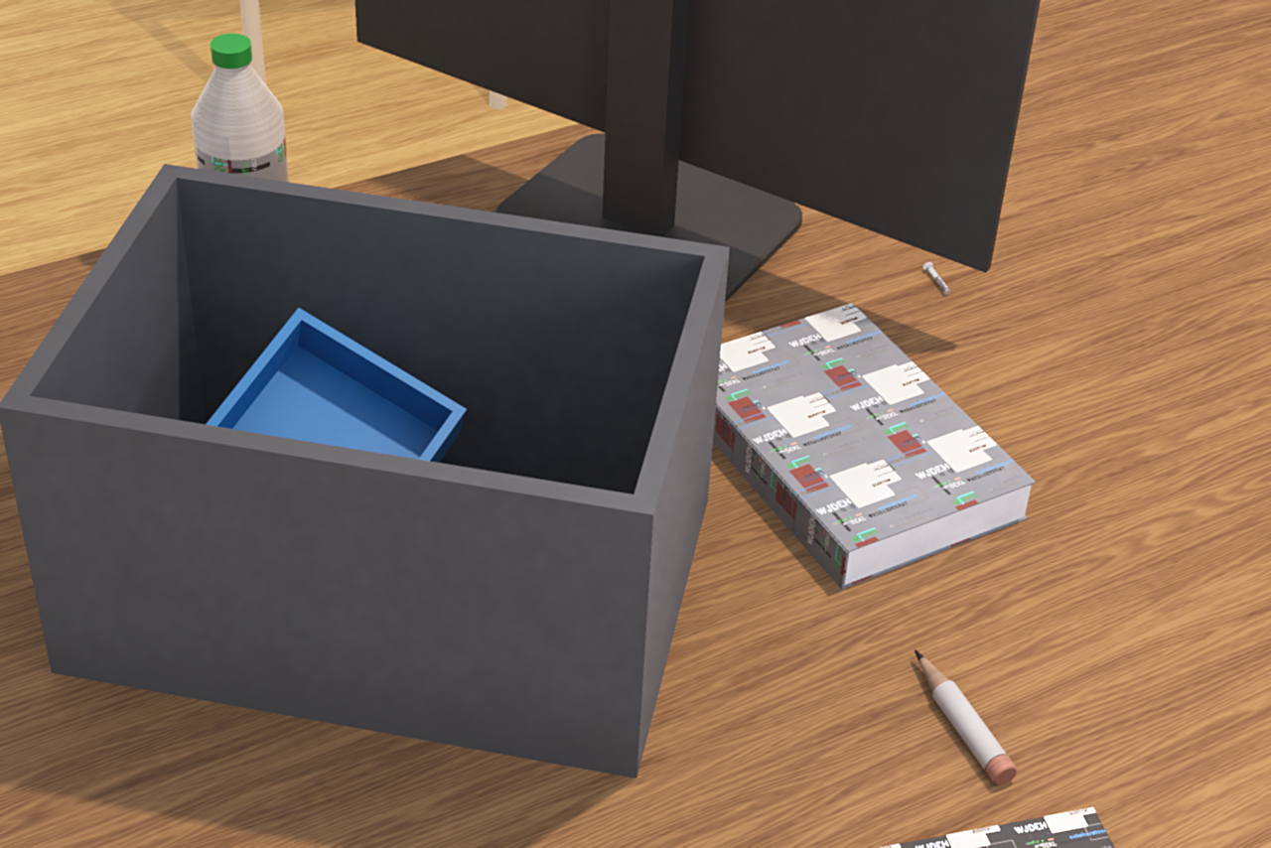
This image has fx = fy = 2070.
Question: Where along the depth axis is the marker located at (968,725), counting from the camera? Use cm. No need to be exact. Say it as you would aloud.
Answer: One hundred twenty-nine centimetres.

Question: Where along the depth axis is the monitor located at (749,111), counting from the camera? Use cm. No need to be exact. Say it as you would aloud.
Answer: One hundred sixty centimetres.

Question: Where along the depth axis is the bolt located at (934,275), counting from the camera? Use cm. No need to be exact. Say it as you would aloud.
Answer: One hundred sixty-eight centimetres.

Question: Where along the depth axis is the book located at (859,447), counting from the camera? Use cm. No need to be exact. Say it as you would aloud.
Answer: One hundred forty-six centimetres.

